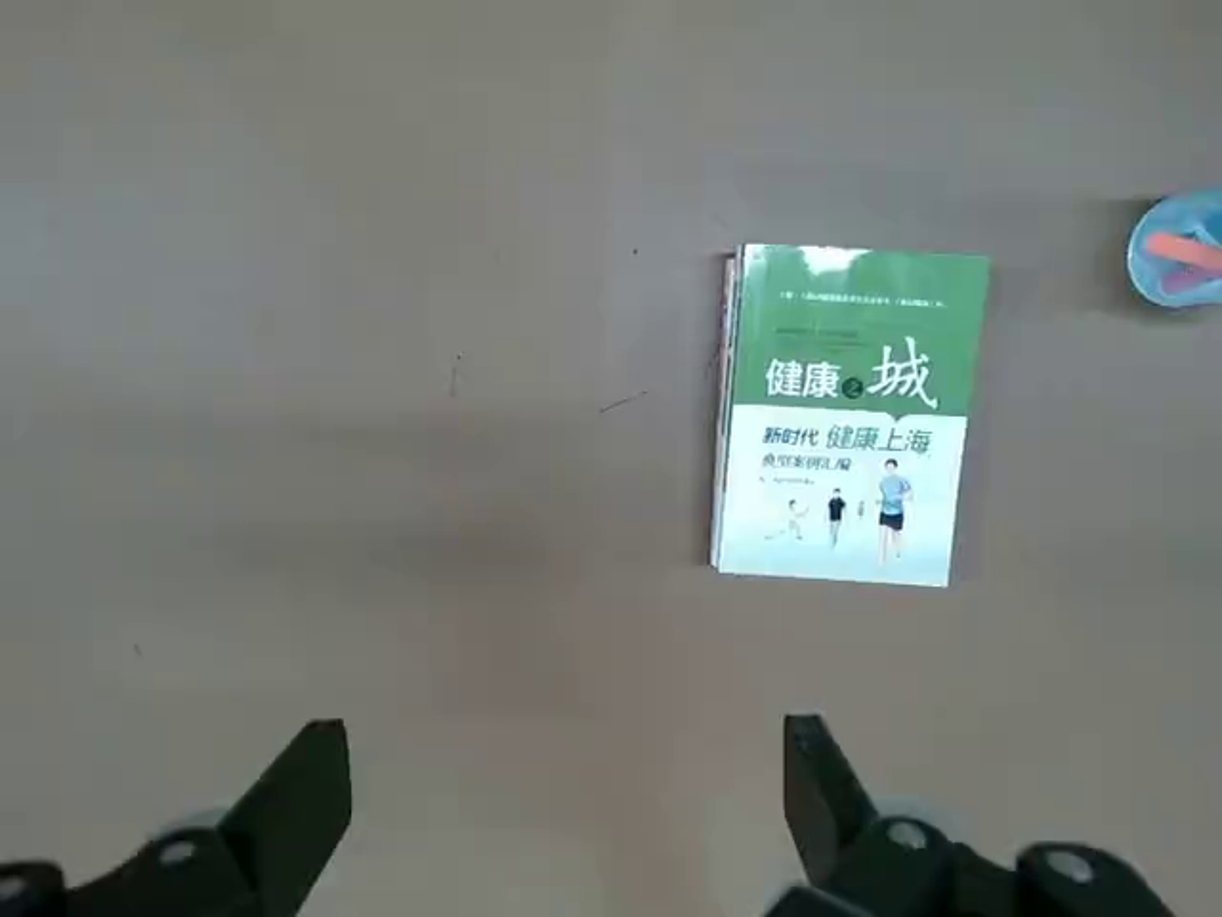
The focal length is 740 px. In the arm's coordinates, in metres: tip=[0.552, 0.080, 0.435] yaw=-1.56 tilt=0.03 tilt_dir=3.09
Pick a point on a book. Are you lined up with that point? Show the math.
Book: pixel (846, 342)
Where the gripper would land: (605, 450)
Error right in the image: about 0.172 m
Error up in the image: about 0.082 m
Image right, in the arm's axes = (cos(yaw), sin(yaw)) = (cos(-1.56), sin(-1.56)) = (0.011, -1.000)
Image up, in the arm's axes = (-sin(yaw), cos(yaw)) = (1.000, 0.011)
Move = error right * image right + error up * image up = 0.172 * (0.011, -1.000) + 0.082 * (1.000, 0.011) = (0.084, -0.171) m
New position = tip + move = (0.552, 0.080) + (0.084, -0.171) = (0.636, -0.091) m
Distance to move = sqrt(0.084^2 + (-0.171)^2) = 0.191 m
Lined up (within 0.02 m)? 0.191 >= 0.02, so no
